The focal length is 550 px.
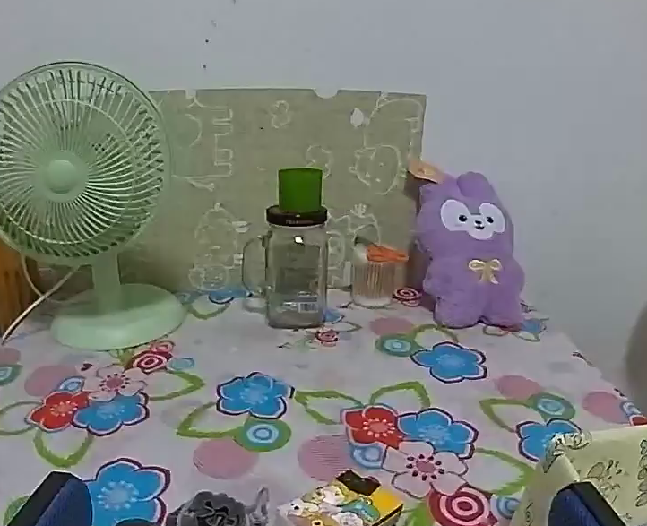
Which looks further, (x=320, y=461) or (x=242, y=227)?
(x=242, y=227)

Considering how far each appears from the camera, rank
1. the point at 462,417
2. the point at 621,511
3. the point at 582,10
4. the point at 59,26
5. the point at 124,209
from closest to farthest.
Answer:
the point at 621,511
the point at 462,417
the point at 124,209
the point at 59,26
the point at 582,10

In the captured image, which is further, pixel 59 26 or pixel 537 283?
pixel 537 283

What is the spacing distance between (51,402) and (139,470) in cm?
15.2

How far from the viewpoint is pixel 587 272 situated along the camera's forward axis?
85.5cm

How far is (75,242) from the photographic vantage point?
0.533 metres

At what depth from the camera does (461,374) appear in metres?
0.567

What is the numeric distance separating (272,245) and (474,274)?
9.93 inches

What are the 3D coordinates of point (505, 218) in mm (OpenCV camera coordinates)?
(249, -64, 726)

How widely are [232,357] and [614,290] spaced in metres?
0.672

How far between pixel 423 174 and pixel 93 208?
44.1 cm

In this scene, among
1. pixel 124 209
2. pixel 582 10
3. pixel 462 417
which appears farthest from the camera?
pixel 582 10

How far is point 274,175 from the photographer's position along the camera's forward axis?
29.79 inches

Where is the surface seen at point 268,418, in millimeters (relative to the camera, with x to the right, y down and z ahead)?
(-50, 140, 484)

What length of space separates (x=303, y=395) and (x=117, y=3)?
0.564 meters

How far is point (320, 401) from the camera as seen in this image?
0.512m

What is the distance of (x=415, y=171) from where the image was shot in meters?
0.756

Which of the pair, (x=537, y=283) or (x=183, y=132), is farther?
(x=537, y=283)

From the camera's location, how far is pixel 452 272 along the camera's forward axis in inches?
26.94

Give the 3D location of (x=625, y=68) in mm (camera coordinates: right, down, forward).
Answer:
(483, -325, 756)

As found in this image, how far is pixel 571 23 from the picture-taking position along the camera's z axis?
2.390 feet

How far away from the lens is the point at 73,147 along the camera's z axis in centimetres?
48.7

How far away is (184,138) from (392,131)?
287 millimetres
